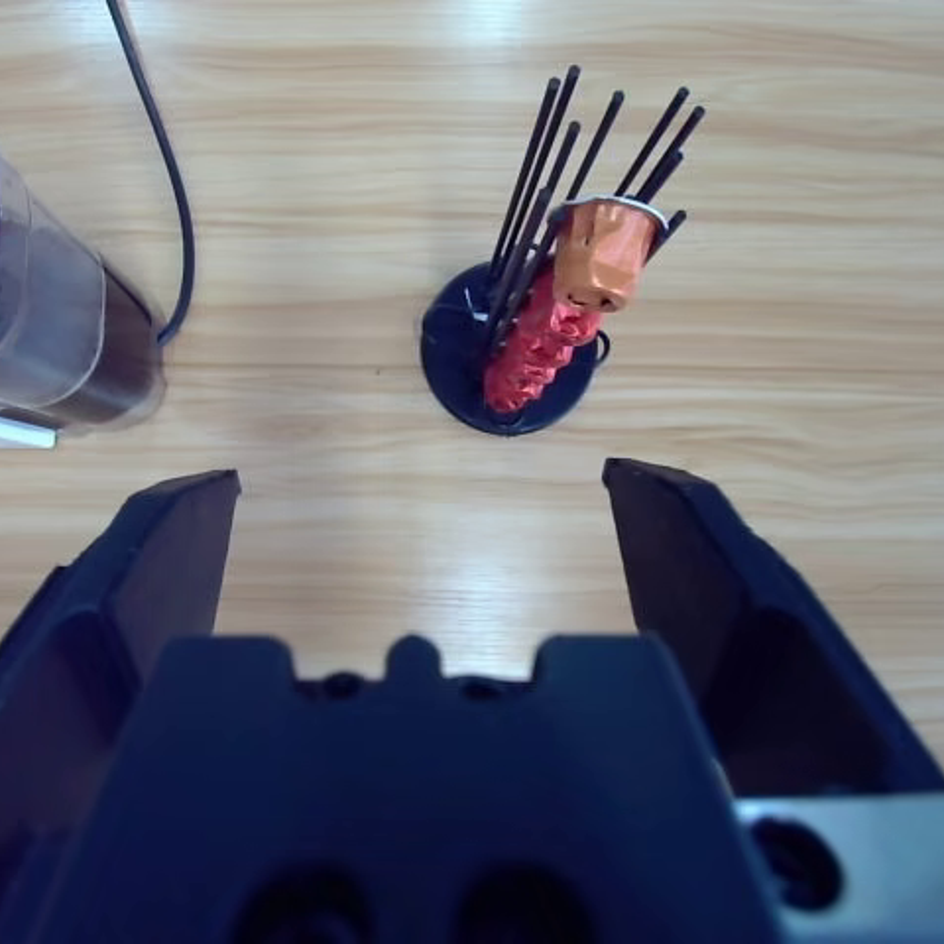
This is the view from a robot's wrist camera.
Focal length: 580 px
The orange-brown capsule is approximately 26mm in width.
From the viewpoint of this photo, the orange-brown capsule is 171mm away.
